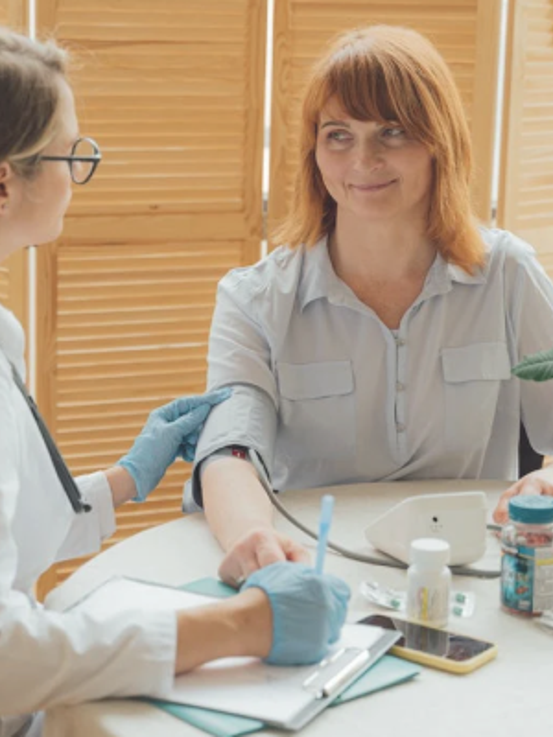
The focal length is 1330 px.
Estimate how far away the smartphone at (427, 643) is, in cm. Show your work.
Edge pixels: (357, 622), (494, 657)
Physical size parallel to the image plane: about 14.3 cm
Size in the image = sqrt((494 - 357)^2 + (657 - 622)^2) = 141 px
Depth = focal length * physical size / size in the image = 1330 * 14.3 / 141 = 134.9 cm
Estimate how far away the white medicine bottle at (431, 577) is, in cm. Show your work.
Edge pixels: (431, 537), (428, 625)
Physical size parallel to the image plane: about 9.3 cm
Size in the image = sqrt((431 - 428)^2 + (625 - 537)^2) = 88 px
Depth = focal length * physical size / size in the image = 1330 * 9.3 / 88 = 140.6 cm
